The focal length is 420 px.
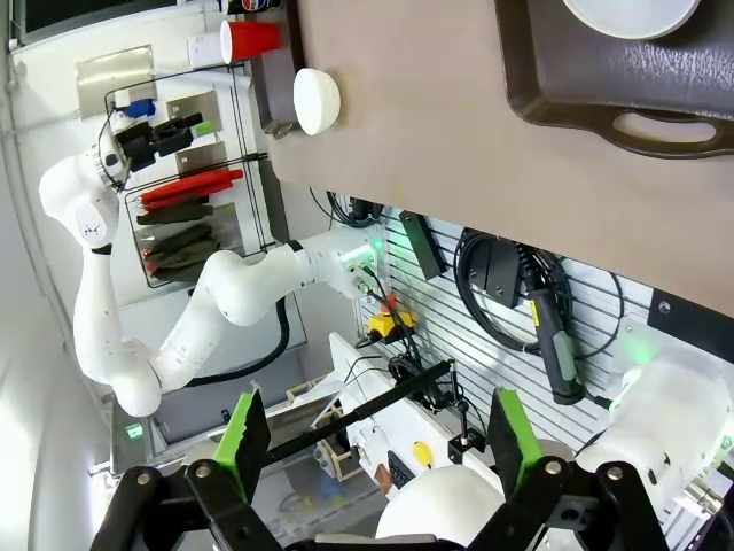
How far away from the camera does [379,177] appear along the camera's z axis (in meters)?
0.618

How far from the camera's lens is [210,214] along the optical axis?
436.4 cm

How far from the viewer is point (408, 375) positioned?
0.971 metres

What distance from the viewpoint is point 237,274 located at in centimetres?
84.1

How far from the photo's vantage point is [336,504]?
113.44 inches

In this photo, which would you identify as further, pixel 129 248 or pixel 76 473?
pixel 129 248

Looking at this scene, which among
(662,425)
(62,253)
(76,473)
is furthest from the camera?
(62,253)

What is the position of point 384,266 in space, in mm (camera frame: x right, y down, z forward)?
(39, -43, 985)

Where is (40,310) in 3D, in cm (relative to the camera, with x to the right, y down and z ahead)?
(-324.6, 25.3, 319.7)

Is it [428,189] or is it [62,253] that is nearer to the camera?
[428,189]

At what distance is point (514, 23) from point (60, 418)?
3.921 meters

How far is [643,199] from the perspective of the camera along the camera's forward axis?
27.5 cm

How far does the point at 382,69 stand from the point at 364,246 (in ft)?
1.675

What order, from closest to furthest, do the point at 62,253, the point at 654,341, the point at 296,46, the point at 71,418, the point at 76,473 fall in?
the point at 654,341
the point at 296,46
the point at 76,473
the point at 71,418
the point at 62,253

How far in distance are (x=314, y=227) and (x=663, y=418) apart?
3931 millimetres

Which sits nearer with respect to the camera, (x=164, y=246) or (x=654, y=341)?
(x=654, y=341)

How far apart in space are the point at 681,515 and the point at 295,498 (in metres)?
3.151

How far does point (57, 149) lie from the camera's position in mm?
3421

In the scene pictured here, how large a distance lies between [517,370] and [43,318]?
4.263m

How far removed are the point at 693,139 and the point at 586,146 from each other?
104 millimetres

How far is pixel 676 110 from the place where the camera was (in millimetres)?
221

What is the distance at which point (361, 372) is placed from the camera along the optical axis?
1132mm

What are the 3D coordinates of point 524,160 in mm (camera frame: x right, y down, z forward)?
(152, -121, 372)
